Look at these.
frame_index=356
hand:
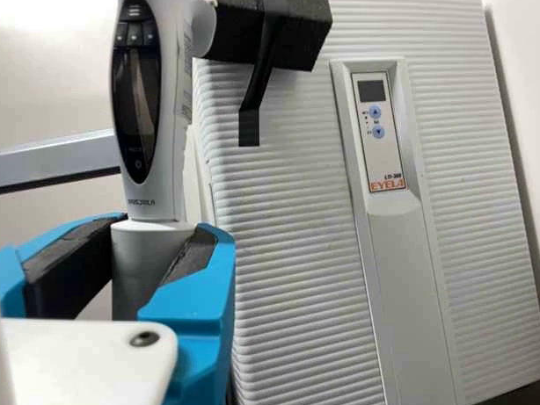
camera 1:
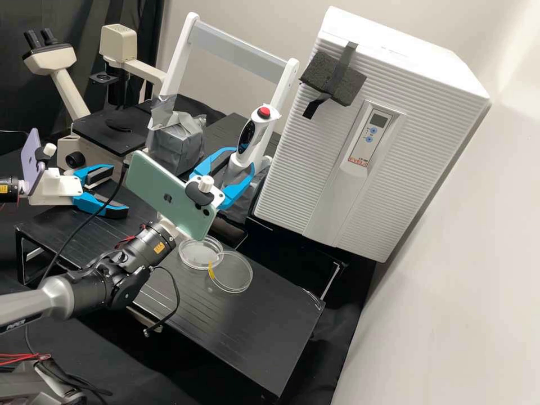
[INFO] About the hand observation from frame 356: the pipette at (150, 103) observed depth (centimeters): 11.3
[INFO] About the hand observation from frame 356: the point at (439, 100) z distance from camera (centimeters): 40.9
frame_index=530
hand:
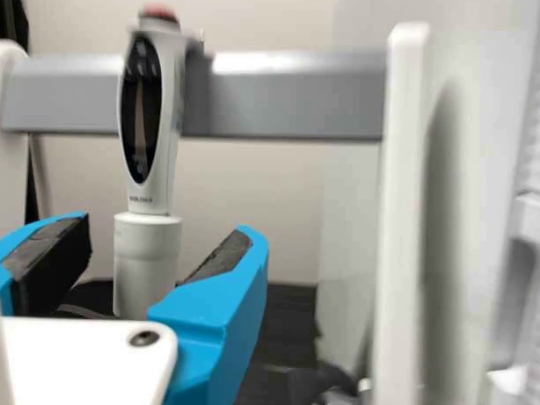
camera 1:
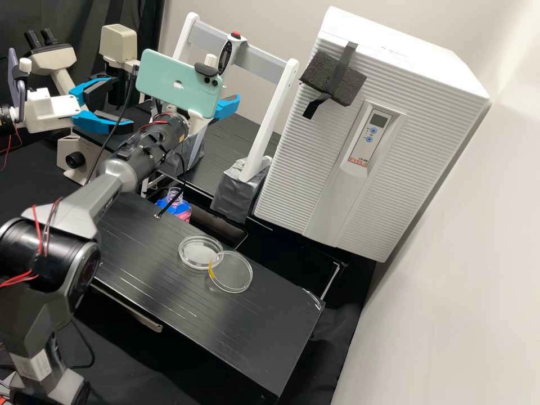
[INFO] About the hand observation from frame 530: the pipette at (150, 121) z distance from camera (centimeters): 18.8
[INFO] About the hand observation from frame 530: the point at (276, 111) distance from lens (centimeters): 22.2
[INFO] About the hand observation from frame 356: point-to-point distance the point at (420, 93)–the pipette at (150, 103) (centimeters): 35.7
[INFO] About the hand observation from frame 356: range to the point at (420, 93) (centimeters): 40.3
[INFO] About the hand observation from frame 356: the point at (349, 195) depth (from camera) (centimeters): 36.9
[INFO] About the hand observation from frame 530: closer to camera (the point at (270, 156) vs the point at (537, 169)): point at (537, 169)
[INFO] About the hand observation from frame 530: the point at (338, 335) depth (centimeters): 44.7
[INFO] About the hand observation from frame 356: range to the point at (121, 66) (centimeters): 11.1
